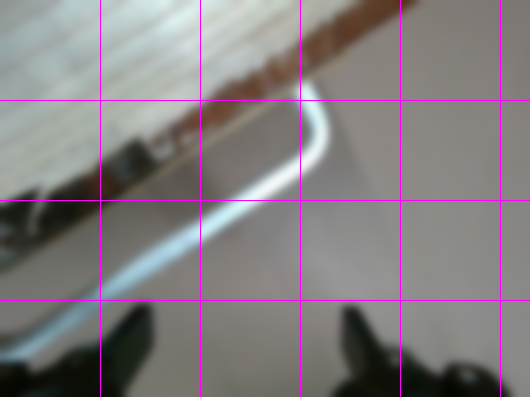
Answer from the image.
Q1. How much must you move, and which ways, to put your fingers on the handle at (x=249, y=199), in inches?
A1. 0.1 to the right, 2.6 up and 1.3 back

